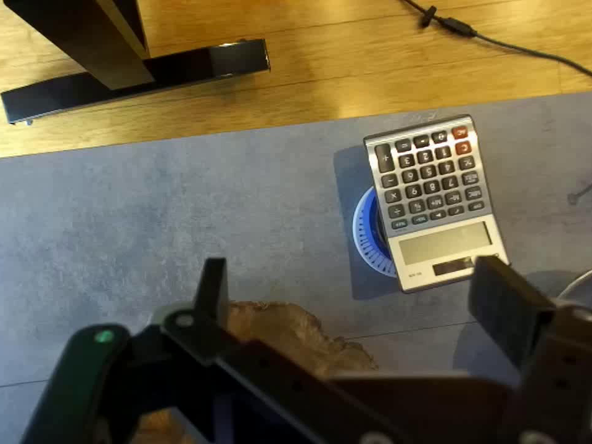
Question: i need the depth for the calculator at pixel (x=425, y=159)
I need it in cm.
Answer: approximately 40.6cm

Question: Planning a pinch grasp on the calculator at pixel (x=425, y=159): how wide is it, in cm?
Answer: approximately 10.1cm

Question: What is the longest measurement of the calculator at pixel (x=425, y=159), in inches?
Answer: approximately 5.7in

